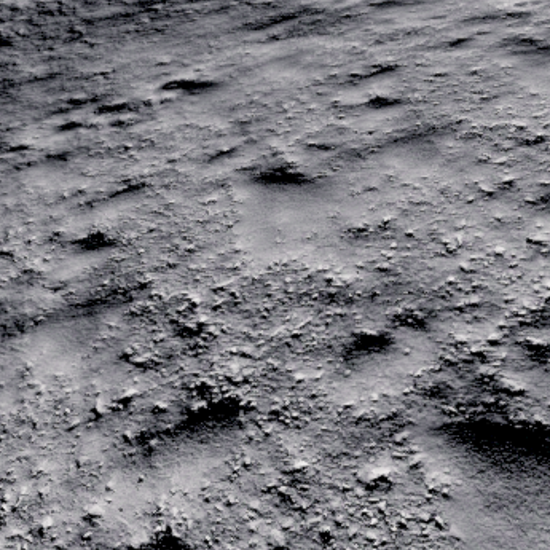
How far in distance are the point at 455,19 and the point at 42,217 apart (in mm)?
7099

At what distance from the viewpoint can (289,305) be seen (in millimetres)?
4758

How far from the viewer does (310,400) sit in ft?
13.0

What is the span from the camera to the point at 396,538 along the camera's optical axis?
3.07 m

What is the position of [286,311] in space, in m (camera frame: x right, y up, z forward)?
(0.14, -0.32, 4.71)

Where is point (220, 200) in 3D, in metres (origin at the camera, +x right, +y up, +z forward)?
(-0.60, 0.93, 6.42)

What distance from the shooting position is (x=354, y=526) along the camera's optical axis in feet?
10.5

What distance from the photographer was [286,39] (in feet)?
32.2

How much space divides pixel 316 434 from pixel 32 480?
7.46 ft

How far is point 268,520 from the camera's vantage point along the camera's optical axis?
11.4 ft

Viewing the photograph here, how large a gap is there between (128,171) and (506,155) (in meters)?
5.24

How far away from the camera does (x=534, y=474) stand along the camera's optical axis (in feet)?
9.78

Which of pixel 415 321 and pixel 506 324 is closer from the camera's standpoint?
pixel 506 324

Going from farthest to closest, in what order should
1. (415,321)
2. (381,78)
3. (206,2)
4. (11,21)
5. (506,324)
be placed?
1. (11,21)
2. (206,2)
3. (381,78)
4. (415,321)
5. (506,324)

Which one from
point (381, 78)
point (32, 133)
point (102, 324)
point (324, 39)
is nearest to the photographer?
point (102, 324)

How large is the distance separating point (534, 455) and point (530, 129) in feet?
12.6

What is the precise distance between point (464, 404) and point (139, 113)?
7743 millimetres

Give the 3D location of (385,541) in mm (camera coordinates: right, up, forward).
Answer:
(685, -1606, 3085)

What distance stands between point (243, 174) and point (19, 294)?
286 cm

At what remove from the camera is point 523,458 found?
121 inches

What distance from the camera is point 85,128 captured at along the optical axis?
949 cm

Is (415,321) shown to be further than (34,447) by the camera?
No

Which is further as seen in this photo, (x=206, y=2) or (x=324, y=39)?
(x=206, y=2)
